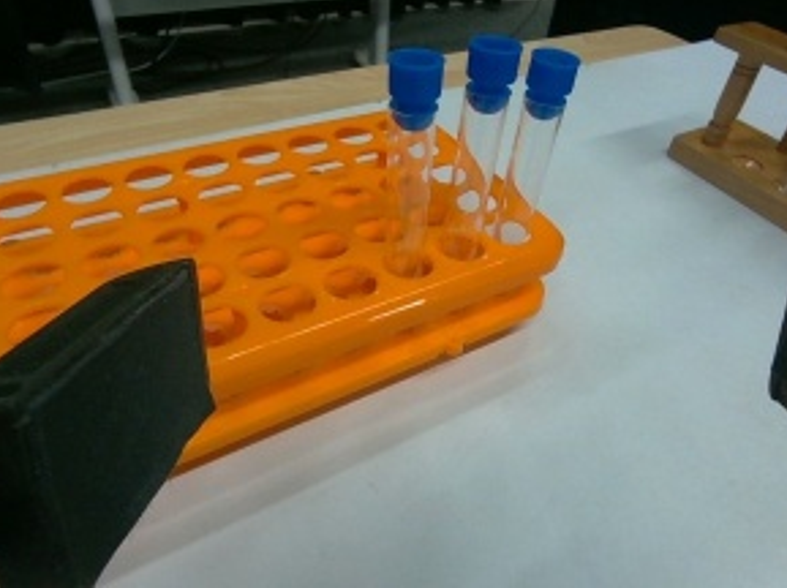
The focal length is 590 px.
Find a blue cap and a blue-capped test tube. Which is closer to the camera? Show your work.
Blue cap: at (415, 63), depth ≈ 16.3 cm
Blue-capped test tube: at (551, 77), depth ≈ 18.8 cm
Comparison: 16.3 < 18.8
Answer: blue cap
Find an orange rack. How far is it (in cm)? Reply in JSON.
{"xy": [262, 202], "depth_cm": 22.9}
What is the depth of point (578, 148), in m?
0.388
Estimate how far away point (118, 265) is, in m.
0.199
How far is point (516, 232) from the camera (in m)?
0.225
